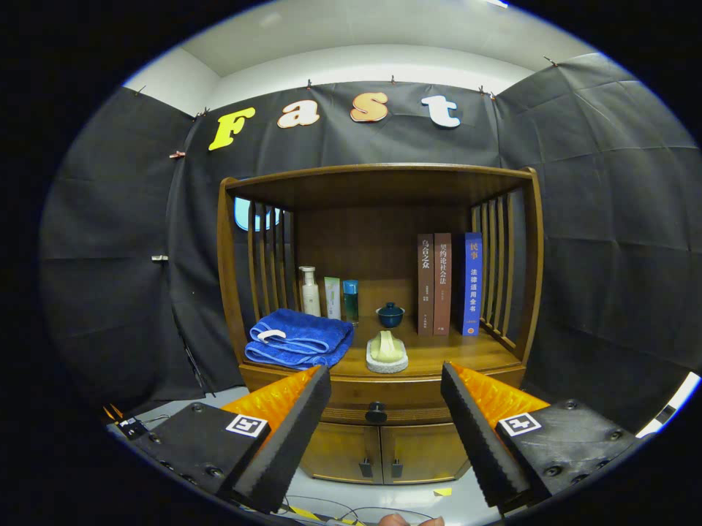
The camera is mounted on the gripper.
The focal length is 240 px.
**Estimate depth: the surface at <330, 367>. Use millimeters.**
390

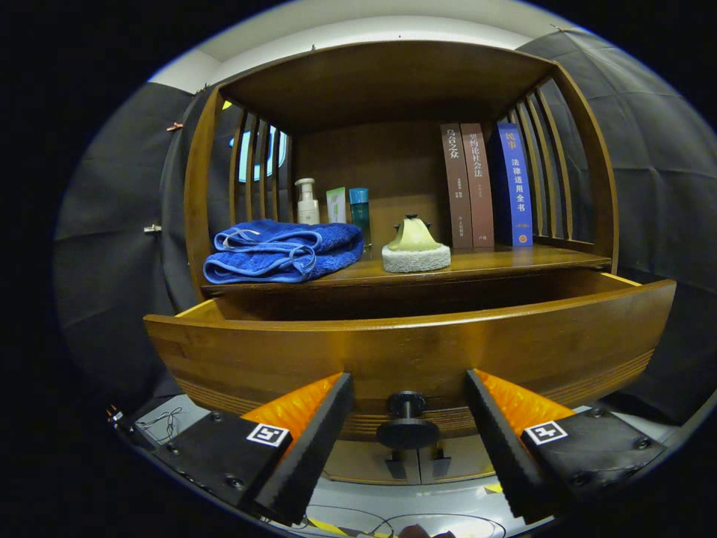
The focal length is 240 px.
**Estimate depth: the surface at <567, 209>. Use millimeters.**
256

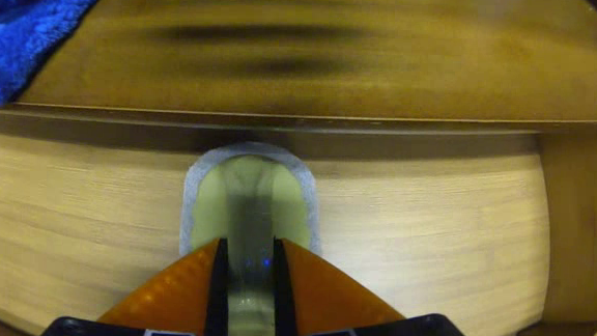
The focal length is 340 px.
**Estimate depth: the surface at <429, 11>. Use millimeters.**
129

